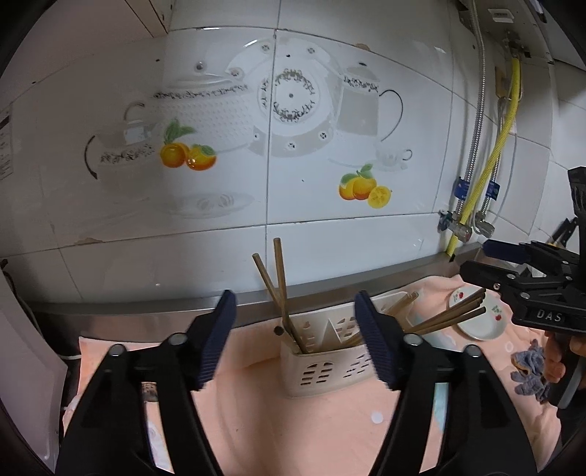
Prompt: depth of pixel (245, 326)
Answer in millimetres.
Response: 321 millimetres

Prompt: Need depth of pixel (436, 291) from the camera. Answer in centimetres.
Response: 46.7 centimetres

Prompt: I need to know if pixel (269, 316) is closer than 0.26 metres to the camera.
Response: nope

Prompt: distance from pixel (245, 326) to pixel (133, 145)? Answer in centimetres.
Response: 29.2 centimetres

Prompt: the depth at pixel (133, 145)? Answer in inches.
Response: 7.4 inches

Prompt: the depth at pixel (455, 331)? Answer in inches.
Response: 15.2 inches

